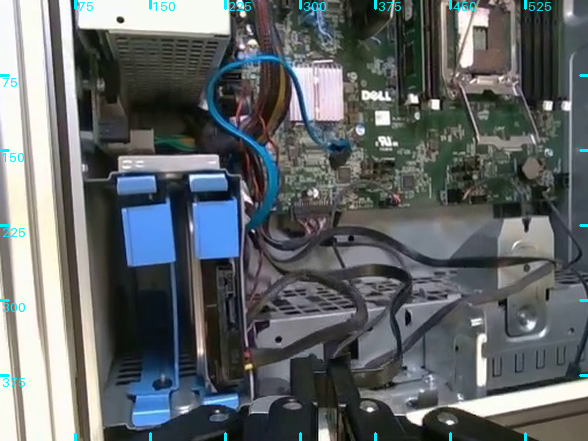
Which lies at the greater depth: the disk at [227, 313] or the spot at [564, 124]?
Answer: spot at [564, 124]
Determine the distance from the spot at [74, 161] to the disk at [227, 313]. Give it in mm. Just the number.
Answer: 95
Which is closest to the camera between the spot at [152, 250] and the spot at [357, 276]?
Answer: spot at [152, 250]
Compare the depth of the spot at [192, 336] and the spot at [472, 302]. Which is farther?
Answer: spot at [472, 302]
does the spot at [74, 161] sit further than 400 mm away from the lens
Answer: Nope.
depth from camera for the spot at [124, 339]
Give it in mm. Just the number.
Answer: 317
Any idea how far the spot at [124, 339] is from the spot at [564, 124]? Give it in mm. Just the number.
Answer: 436
